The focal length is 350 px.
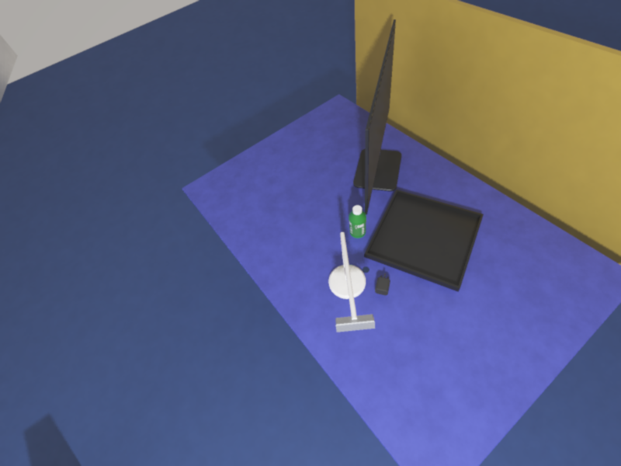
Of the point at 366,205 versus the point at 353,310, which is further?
the point at 366,205

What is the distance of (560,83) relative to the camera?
1.014 m

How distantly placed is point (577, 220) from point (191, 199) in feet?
4.797

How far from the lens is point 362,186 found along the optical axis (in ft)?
4.437

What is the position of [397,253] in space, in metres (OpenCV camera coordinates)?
(0.293, 0.070, 1.172)

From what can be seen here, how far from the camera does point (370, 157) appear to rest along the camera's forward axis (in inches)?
40.68

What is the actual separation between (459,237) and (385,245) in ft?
0.818

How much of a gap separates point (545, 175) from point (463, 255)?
0.436 m

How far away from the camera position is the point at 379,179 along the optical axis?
1.362m

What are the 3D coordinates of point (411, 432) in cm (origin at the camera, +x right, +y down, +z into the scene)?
(25.5, 50.7, 87.7)

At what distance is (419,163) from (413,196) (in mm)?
194

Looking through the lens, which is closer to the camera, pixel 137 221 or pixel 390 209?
pixel 390 209

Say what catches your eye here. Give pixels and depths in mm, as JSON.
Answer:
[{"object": "tray", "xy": [425, 238], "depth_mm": 1190}, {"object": "charger", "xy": [383, 285], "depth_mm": 1077}, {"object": "bottle", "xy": [357, 222], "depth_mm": 1155}, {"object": "monitor", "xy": [387, 157], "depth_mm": 1424}]

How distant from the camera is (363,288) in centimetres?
110.3

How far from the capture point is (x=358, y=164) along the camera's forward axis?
1.422m

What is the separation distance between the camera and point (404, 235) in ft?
3.964

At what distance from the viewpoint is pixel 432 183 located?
1328mm

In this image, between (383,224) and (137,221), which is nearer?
(383,224)
